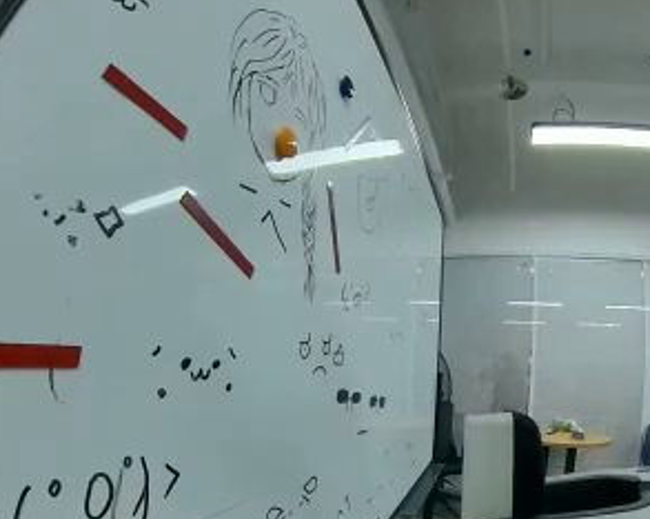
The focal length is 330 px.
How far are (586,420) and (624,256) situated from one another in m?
1.632

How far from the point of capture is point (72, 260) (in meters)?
0.150

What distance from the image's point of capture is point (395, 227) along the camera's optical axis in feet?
2.127

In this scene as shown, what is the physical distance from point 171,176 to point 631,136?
2896 millimetres

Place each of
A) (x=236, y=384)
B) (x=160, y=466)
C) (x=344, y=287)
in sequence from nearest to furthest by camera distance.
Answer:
(x=160, y=466) → (x=236, y=384) → (x=344, y=287)

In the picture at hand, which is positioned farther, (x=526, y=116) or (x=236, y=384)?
(x=526, y=116)

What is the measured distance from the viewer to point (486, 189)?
3321 millimetres

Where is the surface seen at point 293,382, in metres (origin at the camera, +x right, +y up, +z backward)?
(-0.032, -0.114, -0.303)

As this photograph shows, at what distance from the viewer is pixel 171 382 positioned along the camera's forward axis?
18.9cm

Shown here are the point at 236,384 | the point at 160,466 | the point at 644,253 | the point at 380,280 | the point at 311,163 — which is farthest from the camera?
the point at 644,253

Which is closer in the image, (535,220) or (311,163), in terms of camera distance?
(311,163)

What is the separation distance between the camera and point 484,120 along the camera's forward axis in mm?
2881

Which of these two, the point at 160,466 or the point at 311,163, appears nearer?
the point at 160,466

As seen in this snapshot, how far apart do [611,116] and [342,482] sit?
347.3 cm

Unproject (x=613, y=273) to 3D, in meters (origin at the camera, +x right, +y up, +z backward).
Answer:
(2.669, 0.041, -2.525)

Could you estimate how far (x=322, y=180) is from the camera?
391 millimetres

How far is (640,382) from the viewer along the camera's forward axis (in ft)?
6.820

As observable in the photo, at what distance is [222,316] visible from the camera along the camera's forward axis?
0.777 feet

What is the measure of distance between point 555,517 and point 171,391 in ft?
0.708

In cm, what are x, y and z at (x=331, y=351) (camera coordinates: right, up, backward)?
(0.6, -10.5, -37.7)

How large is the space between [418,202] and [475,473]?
2.574 ft

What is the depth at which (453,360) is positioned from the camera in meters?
2.847

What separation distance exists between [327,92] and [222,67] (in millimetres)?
184
